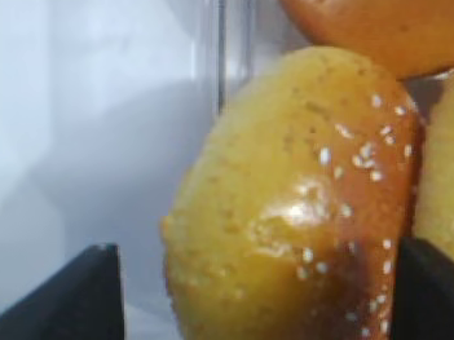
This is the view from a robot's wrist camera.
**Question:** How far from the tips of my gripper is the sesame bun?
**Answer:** My estimate: 14 millimeters.

